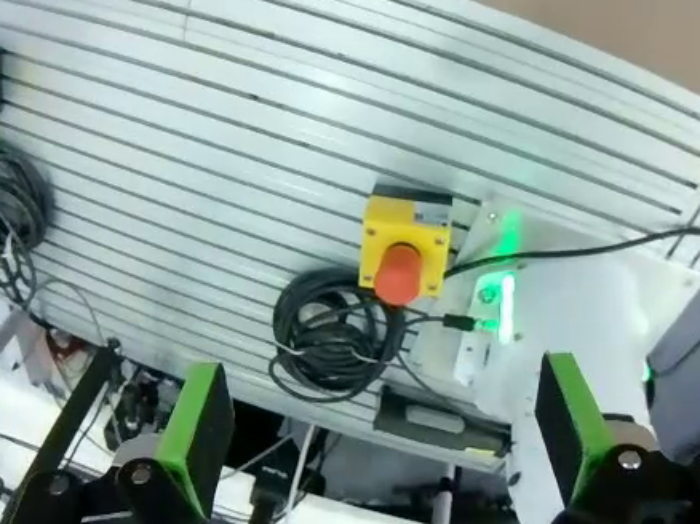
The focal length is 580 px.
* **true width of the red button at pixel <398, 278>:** 35 millimetres
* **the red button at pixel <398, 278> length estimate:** 50 millimetres
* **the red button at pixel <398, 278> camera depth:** 454 millimetres
